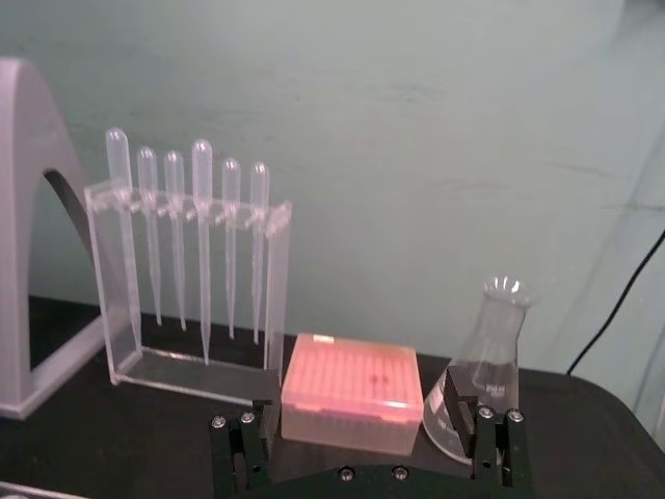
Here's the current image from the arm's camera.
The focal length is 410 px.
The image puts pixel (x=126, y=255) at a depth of 350 mm.
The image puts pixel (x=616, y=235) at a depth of 693 mm.
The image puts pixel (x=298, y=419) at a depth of 334 mm.
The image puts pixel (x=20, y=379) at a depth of 330 mm.
